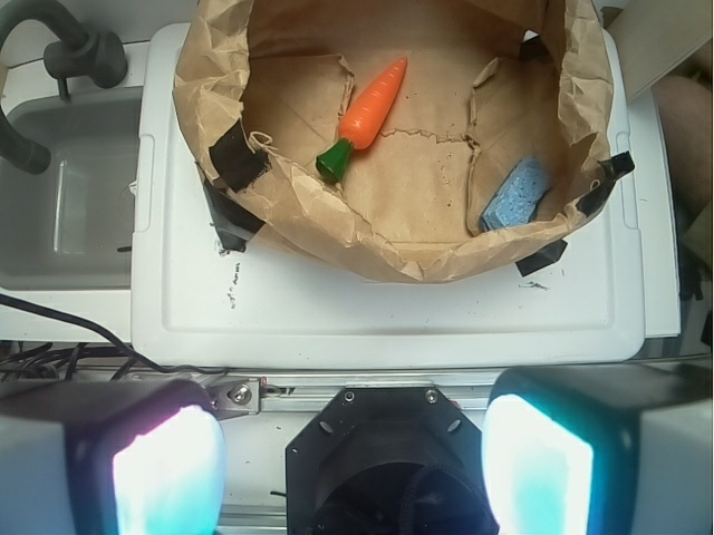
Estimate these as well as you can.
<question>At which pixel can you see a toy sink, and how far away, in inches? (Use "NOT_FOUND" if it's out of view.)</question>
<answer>[68, 190], 14.2 in</answer>
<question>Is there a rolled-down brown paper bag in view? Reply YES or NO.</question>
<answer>YES.</answer>
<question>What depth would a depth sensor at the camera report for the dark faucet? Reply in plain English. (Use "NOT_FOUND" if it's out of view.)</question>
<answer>The distance from the camera to the dark faucet is 11.2 in.</answer>
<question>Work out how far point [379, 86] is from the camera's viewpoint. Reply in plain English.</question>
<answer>Point [379, 86] appears at a camera distance of 11.0 in.</answer>
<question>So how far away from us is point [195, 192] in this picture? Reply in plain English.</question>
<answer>Looking through the camera, point [195, 192] is about 11.6 in away.</answer>
